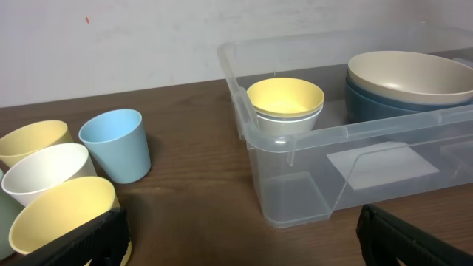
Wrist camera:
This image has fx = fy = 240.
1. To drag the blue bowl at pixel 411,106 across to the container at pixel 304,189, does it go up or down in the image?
down
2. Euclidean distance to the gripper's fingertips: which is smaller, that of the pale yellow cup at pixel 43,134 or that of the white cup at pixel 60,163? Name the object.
white cup
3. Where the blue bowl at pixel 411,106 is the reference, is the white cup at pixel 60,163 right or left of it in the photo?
left
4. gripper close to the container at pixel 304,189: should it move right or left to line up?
right
